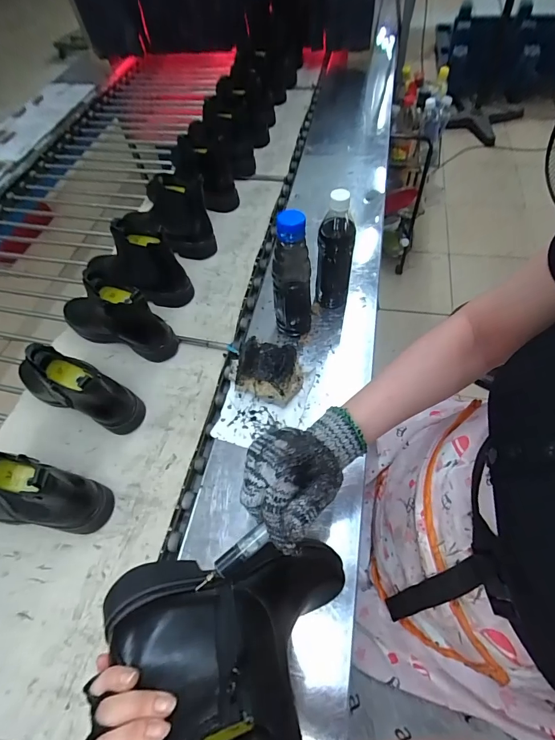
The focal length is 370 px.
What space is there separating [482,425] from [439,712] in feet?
1.003

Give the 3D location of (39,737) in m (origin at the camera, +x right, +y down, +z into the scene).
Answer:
(-0.271, 0.418, 0.419)

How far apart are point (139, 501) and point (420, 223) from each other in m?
1.595

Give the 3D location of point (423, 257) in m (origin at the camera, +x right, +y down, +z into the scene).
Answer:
(0.674, -0.519, 1.699)

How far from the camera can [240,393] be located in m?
0.597

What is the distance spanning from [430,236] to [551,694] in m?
1.688

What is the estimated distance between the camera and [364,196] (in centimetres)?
89.6

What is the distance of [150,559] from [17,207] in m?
1.031

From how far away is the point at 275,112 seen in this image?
1.096 meters

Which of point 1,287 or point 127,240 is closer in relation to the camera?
point 127,240

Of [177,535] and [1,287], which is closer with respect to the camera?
[177,535]

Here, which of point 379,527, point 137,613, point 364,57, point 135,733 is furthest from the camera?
point 364,57

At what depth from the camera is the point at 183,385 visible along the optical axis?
2.166ft

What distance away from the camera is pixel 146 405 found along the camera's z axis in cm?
64.3

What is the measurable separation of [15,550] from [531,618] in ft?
2.050

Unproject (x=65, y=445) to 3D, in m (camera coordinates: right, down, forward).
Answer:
(-0.352, 0.125, 0.612)

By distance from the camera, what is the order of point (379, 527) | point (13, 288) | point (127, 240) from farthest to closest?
point (13, 288)
point (127, 240)
point (379, 527)

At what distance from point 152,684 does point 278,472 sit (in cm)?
17.2

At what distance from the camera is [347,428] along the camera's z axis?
37.4cm

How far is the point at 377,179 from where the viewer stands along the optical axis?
1.278 m

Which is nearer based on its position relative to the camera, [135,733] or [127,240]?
[135,733]

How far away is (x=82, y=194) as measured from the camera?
1018 mm

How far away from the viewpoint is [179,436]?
60.7 cm
